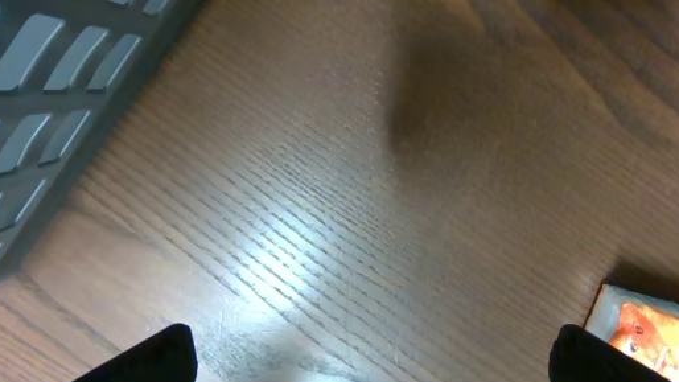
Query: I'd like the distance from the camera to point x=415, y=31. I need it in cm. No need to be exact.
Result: 20 centimetres
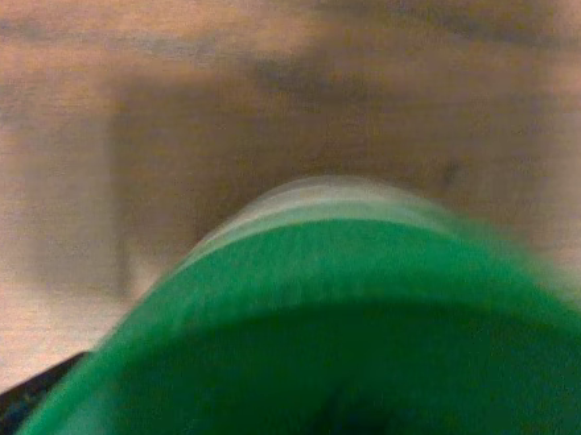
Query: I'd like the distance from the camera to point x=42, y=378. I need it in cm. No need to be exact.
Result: 8 centimetres
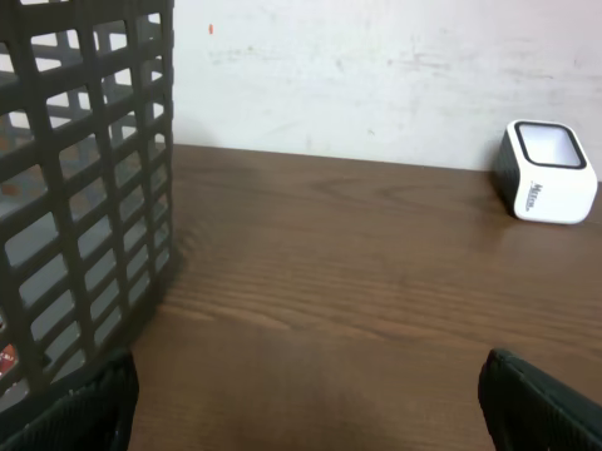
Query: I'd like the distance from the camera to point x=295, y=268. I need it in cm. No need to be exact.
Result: 39 centimetres
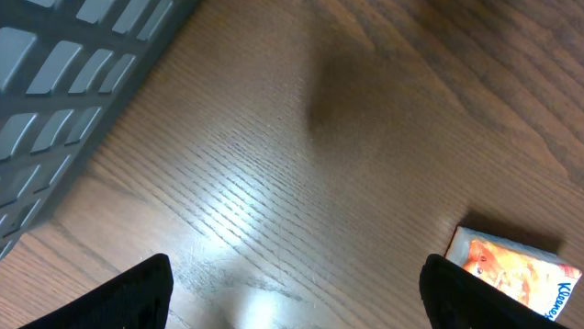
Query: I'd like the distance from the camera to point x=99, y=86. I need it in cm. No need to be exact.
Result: 15 centimetres
